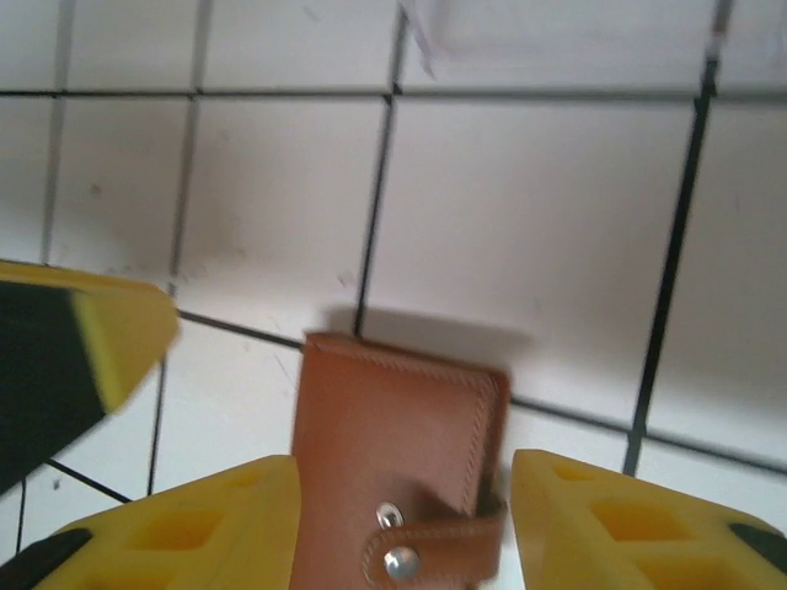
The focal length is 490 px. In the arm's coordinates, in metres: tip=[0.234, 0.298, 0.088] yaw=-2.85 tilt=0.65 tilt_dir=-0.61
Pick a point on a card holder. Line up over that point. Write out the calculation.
Card holder: pixel (397, 435)
Where the gripper would land: (486, 417)
Gap right in the picture ≈ -0.030 m
Gap up in the picture ≈ -0.008 m
Picture right, in the arm's axes = (cos(yaw), sin(yaw)) = (cos(-2.85), sin(-2.85)) = (-0.958, -0.287)
Picture up, in the arm's axes = (-sin(yaw), cos(yaw)) = (0.287, -0.958)
Move = gap right * picture right + gap up * picture up = -0.030 * (-0.958, -0.287) + (-0.008) * (0.287, -0.958) = (0.026, 0.016) m
Goal = tip + move = (0.234, 0.298) + (0.026, 0.016) = (0.260, 0.314) m
Length of the move = sqrt(0.026^2 + 0.016^2) = 0.031 m
Lined up to begin with (within 0.02 m)? 0.031 >= 0.02, so no
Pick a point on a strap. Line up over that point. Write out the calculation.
Strap: pixel (458, 550)
Where the gripper would land: (486, 417)
Gap right in the picture ≈ -0.010 m
Gap up in the picture ≈ -0.040 m
Picture right, in the arm's axes = (cos(yaw), sin(yaw)) = (cos(-2.85), sin(-2.85)) = (-0.958, -0.287)
Picture up, in the arm's axes = (-sin(yaw), cos(yaw)) = (0.287, -0.958)
Move = gap right * picture right + gap up * picture up = -0.010 * (-0.958, -0.287) + (-0.040) * (0.287, -0.958) = (-0.002, 0.041) m
Goal = tip + move = (0.234, 0.298) + (-0.002, 0.041) = (0.232, 0.339) m
Length of the move = sqrt((-0.002)^2 + 0.041^2) = 0.041 m
Lined up to begin with (within 0.02 m)? 0.041 >= 0.02, so no
